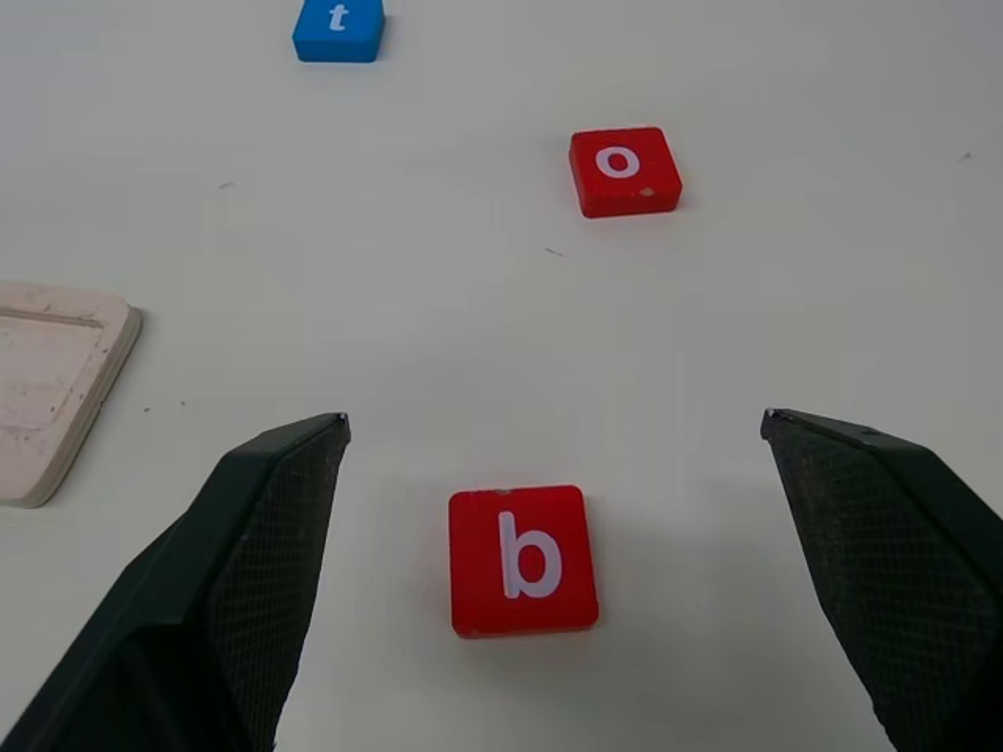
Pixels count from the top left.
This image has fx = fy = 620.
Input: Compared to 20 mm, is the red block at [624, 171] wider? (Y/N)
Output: Y
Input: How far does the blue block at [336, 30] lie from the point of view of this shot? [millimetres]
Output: about 228 mm
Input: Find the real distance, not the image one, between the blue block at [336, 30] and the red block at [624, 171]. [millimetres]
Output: about 124 mm
